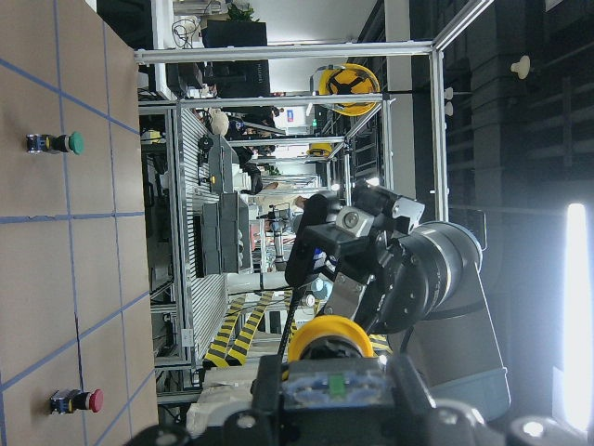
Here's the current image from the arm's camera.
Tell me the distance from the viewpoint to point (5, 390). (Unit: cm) The camera is 62.3 cm from point (5, 390).
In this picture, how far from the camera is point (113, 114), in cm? Looks like 108.2 cm.
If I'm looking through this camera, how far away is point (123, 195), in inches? 44.6 in from the camera.
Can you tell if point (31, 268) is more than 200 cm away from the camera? no
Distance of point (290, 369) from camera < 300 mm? yes
